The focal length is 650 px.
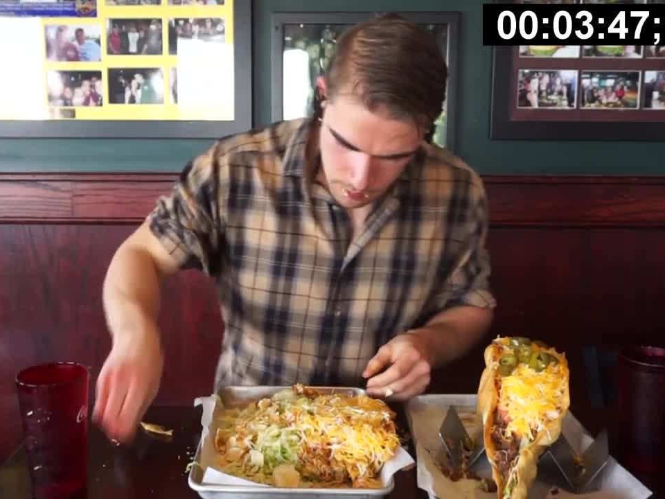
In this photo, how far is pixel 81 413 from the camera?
3.21ft

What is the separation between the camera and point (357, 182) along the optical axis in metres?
1.32

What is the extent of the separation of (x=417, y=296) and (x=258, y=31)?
3.45 feet

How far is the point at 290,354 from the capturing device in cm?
158

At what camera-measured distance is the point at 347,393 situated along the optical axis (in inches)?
49.0

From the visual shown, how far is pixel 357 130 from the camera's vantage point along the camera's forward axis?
1258 mm

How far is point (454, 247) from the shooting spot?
1.67 metres

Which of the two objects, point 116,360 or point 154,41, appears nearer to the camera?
point 116,360

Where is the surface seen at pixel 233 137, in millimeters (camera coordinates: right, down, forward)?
(-247, -277, 1613)

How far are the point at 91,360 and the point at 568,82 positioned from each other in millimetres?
1865

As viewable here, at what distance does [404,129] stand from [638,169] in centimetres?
130

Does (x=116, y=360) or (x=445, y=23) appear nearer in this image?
(x=116, y=360)

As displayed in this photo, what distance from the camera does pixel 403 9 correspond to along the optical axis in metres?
2.11

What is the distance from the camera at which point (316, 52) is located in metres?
2.10

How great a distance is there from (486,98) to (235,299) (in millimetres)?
1115

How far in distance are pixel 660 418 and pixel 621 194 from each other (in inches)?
49.3

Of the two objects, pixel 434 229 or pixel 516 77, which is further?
pixel 516 77

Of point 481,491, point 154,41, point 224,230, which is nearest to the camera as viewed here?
point 481,491

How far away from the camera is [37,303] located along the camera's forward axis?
7.31 feet

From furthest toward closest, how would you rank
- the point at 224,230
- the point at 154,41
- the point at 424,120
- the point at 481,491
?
the point at 154,41 → the point at 224,230 → the point at 424,120 → the point at 481,491

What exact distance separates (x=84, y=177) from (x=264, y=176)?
0.87m

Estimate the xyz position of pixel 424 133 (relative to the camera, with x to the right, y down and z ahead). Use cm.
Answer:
(19, -23, 133)

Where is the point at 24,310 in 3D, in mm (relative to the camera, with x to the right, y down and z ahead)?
(-1070, 213, 2231)
